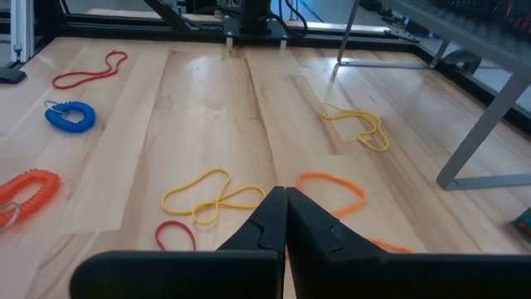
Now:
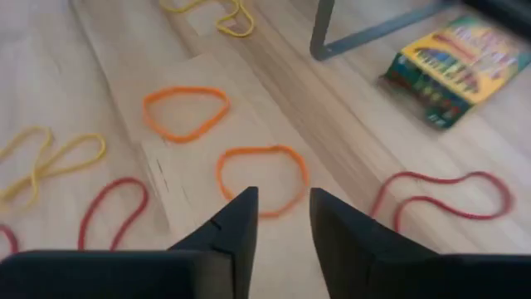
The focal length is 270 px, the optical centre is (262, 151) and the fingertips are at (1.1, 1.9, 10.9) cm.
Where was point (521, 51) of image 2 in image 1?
out of view
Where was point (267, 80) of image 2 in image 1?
[395, 190]
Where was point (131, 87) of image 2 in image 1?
[289, 163]
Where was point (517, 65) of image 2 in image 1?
out of view
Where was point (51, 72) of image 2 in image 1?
[235, 135]
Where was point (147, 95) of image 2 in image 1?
[302, 173]
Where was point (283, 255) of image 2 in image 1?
out of view
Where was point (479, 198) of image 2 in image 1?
out of view
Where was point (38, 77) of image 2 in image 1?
[227, 136]
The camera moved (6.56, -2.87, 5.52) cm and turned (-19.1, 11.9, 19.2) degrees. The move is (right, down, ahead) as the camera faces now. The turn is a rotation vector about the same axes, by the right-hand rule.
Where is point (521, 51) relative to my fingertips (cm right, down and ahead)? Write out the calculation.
Match in image 1: out of view, so can't triangulate
Depth by eye ~ 22.7 cm
Right of the camera ~ 22.0 cm
Down from the camera ~ -8.4 cm
From the fingertips = (right, down, depth) - fingertips = (22.0, -8.4, 22.7) - (1.1, 1.9, 10.9) = (20.9, -10.3, 11.8) cm
Would the fingertips close on that exact spot? no
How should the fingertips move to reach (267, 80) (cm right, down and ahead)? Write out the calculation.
Match in image 1: (395, 190)
Lens distortion: small
Without the rotation = (395, 190) rotated by (19.1, -11.9, -19.2) degrees = (325, 66)
Disparity in x = 325 - 267 = 58 px
Pixels from centre = 325 - 262 = 63 px
Depth = (focal length * move right - pixels from centre * move ahead) / disparity = (270 * 6.56 - 63 * 5.52) / 58 = (1771.2 - 347.76) / 58 = 1423.44 / 58 = 24.5 cm
Right of the camera = (x - centre x) * depth / focal length = (267 - 262) * 24.5 / 270 = 0.5 cm
Down from the camera = (y - centre y) * depth / focal length = (80 - 151) * 24.5 / 270 = -6.4 cm
From the fingertips = (right, down, depth) - fingertips = (0.5, -6.4, 24.5) - (1.1, 1.9, 10.9) = (-0.6, -8.3, 13.6) cm
Would the fingertips close on that exact spot? no
